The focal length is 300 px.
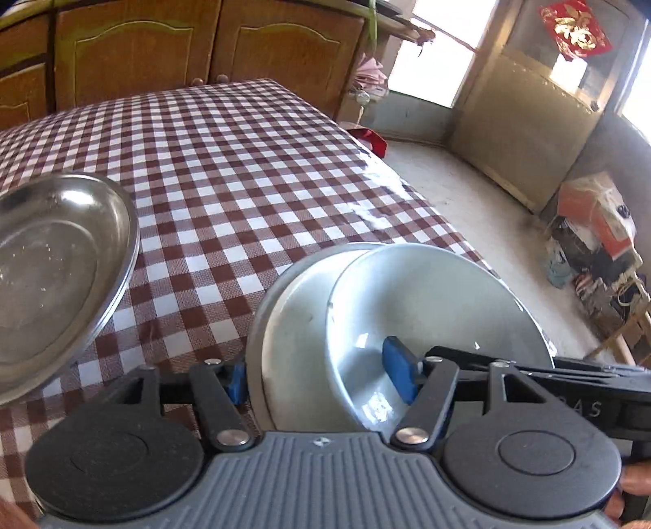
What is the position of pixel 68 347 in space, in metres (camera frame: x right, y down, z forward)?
(-0.136, 0.038, 0.116)

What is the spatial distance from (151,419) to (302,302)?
0.078 m

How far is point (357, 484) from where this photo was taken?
4.9cm

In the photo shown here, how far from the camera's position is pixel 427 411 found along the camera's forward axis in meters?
0.073

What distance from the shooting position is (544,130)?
4.738 ft

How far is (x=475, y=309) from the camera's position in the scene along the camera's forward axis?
0.168 m

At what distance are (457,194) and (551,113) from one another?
0.990 m

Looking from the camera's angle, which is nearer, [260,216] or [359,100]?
[260,216]

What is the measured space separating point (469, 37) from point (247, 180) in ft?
7.190

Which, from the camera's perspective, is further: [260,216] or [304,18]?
[304,18]

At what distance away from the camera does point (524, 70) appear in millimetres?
1346

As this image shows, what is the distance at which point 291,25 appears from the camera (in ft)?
1.785

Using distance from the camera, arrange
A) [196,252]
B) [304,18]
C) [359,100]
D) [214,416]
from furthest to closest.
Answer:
1. [359,100]
2. [304,18]
3. [196,252]
4. [214,416]

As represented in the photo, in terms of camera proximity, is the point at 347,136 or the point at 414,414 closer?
the point at 414,414

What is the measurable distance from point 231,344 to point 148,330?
5.6 centimetres

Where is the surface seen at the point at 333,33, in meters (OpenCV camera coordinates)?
(0.025, -0.633, 0.600)

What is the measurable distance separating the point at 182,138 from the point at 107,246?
0.736 ft

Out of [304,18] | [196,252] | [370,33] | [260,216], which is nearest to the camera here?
[196,252]

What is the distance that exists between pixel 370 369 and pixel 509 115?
7.392ft

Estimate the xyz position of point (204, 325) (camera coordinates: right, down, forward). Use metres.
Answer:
(-0.076, 0.031, 0.182)

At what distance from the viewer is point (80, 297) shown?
6.22 inches

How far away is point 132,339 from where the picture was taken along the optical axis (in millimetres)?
160

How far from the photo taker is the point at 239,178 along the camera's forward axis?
303 mm
